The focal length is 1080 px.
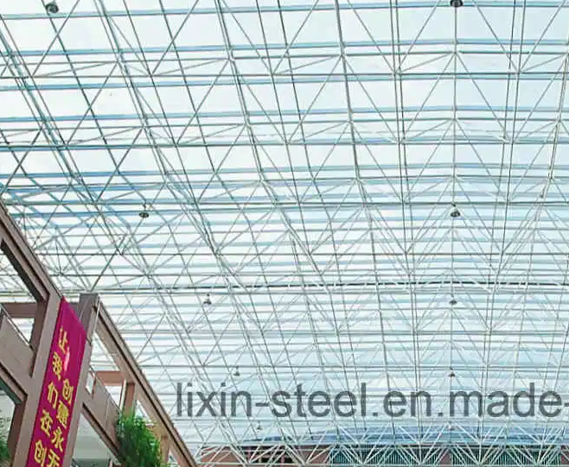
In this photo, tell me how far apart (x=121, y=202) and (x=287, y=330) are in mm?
9520

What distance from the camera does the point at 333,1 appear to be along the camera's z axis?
80.8ft

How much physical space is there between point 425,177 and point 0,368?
38.5 ft

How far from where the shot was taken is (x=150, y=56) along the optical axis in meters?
26.0

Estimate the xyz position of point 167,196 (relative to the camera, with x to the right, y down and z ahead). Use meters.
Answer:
(-3.19, -0.99, 30.43)

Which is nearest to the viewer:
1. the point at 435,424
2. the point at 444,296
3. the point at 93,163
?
the point at 93,163

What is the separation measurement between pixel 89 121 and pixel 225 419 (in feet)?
57.1

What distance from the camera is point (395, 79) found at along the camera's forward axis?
25.9 m

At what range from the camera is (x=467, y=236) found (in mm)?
32833

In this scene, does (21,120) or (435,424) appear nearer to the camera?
(21,120)

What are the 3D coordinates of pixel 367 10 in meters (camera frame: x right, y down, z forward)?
(1.90, -5.04, 24.84)

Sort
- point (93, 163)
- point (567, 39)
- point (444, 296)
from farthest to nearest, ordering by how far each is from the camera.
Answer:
point (444, 296), point (93, 163), point (567, 39)

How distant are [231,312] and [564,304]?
1107cm

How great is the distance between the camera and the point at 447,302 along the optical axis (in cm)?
3585

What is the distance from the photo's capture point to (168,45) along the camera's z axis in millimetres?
25667

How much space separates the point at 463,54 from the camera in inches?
1010

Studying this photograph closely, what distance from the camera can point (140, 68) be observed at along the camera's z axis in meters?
26.3

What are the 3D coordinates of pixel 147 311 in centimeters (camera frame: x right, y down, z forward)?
(-452, 262, 3651)

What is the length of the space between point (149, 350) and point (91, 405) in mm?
8082

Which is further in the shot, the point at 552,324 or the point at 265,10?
the point at 552,324

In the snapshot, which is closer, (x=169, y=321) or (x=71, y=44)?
(x=71, y=44)

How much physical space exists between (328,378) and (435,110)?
15660 mm

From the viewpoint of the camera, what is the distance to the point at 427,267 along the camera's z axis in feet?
110
